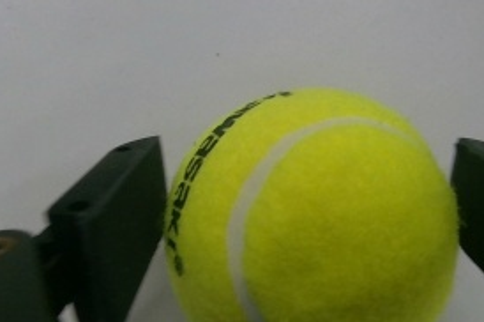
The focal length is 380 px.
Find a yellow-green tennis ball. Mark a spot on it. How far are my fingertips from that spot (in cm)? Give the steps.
Where the fingertips would meet: pixel (299, 178), depth ≈ 10.8 cm
Yellow-green tennis ball: pixel (311, 211), depth ≈ 5.9 cm
Ahead = object depth − fingertip depth = 5.9 − 10.8 = -4.9 cm
Right of the fingertips ≈ 0.0 cm
Down from the fingertips ≈ 0.7 cm
Straight-line distance = √(ahead² + right² + down²) = √((-4.9)² + 0.0² + 0.7²) = 4.9 cm
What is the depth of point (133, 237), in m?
0.080
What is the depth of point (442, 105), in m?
0.144
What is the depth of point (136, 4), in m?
0.138
